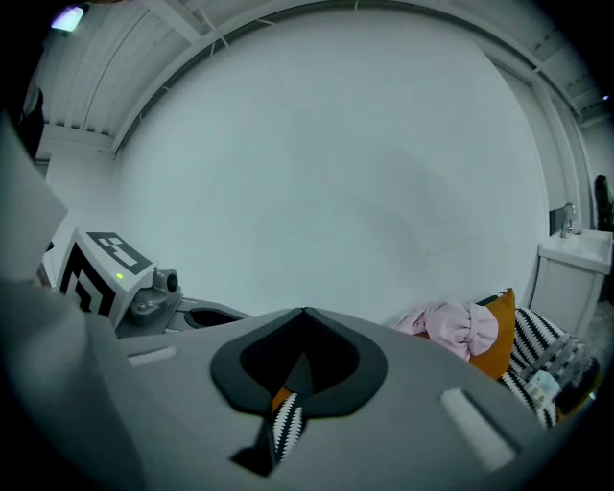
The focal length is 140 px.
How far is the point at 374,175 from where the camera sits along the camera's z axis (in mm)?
445

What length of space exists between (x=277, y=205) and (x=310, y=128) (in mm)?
321

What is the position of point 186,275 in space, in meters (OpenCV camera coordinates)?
(-0.706, 0.198, 0.698)

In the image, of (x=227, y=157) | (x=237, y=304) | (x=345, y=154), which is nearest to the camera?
(x=345, y=154)

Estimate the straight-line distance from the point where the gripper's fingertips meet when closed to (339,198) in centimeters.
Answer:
44.3

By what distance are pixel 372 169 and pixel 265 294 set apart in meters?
0.646

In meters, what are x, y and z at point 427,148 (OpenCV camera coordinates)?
(0.444, -0.347, 0.385)

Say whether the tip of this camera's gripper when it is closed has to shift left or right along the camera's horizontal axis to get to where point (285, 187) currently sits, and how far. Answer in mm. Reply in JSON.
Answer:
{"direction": "left", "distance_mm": 72}

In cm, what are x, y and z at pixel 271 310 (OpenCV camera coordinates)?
(-15.3, 30.0, 59.4)

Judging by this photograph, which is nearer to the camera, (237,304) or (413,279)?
(413,279)

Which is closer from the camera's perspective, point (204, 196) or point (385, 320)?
point (385, 320)

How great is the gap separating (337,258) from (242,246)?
15.42 inches

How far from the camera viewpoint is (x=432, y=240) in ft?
1.400

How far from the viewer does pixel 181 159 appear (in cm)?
61.5

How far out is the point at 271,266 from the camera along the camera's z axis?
567 mm

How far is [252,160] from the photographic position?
527 mm

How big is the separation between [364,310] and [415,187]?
491mm

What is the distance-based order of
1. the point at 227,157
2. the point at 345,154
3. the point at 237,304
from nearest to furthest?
1. the point at 345,154
2. the point at 227,157
3. the point at 237,304

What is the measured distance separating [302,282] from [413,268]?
0.421 meters

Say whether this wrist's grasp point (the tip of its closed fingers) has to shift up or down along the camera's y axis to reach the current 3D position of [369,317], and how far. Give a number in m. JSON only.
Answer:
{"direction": "down", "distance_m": 0.247}

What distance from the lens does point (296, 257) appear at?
1.774ft

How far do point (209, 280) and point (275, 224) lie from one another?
48.0 centimetres

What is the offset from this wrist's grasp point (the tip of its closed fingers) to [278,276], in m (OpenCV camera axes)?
(-0.106, 0.086, 0.461)

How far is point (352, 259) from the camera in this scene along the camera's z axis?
49.8 cm

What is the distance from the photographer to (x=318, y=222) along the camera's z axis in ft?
1.663

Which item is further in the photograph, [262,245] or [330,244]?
[262,245]

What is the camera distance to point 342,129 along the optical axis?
0.443 m
